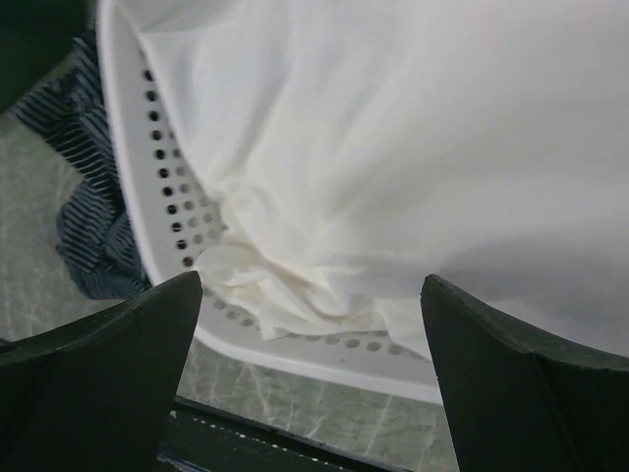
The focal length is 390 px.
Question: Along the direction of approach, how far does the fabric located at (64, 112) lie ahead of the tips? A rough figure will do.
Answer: 20 centimetres.

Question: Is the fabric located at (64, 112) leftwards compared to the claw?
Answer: Yes.

